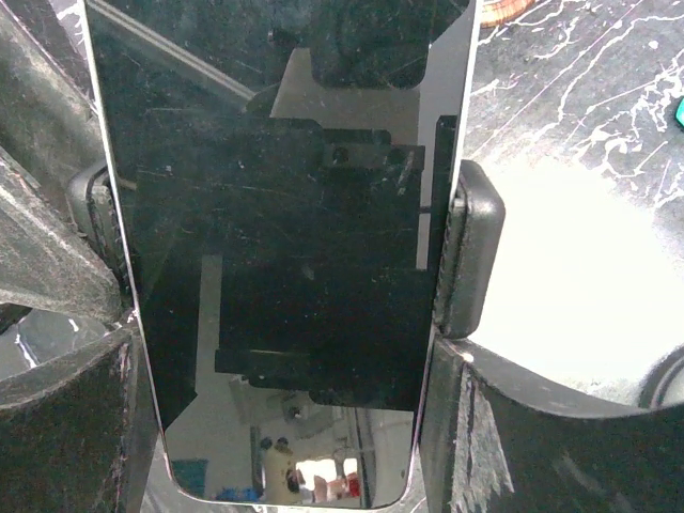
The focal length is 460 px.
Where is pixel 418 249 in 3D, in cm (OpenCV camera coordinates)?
(1.6, -0.1, 9.7)

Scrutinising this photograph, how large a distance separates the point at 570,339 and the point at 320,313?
0.818ft

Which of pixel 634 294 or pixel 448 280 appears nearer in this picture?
pixel 448 280

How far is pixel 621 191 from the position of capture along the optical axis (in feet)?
1.023

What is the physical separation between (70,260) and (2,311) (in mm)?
346

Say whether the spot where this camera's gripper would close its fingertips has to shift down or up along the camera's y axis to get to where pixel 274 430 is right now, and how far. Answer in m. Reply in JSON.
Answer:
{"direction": "down", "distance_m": 0.026}

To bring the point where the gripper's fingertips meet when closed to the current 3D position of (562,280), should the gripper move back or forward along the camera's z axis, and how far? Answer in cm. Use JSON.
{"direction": "forward", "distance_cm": 15.8}

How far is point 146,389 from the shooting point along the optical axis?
11.3 cm

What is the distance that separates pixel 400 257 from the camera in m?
0.098

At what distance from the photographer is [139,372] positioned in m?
0.109

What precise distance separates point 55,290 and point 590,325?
0.300 m

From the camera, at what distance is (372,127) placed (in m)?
0.086

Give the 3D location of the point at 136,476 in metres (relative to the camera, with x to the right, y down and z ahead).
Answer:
(-0.049, 0.053, 0.107)

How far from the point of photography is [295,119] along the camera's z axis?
0.282 feet

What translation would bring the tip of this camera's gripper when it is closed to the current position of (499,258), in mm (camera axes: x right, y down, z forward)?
(121, -18, 166)

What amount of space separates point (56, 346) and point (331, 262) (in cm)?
34.5

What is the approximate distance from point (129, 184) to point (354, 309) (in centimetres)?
5.4

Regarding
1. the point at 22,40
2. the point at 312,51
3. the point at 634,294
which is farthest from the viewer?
the point at 634,294

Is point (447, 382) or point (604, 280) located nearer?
point (447, 382)

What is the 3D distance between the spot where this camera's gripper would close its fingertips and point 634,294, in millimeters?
250

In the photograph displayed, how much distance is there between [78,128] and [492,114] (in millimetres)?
290

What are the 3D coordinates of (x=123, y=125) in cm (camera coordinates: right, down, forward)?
(-4.2, -2.5, 8.7)

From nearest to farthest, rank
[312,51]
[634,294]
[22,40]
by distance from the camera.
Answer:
[312,51] < [22,40] < [634,294]

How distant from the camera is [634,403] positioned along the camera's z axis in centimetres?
28.8

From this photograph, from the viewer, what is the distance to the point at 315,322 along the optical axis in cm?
10.5

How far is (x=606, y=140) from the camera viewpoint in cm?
31.9
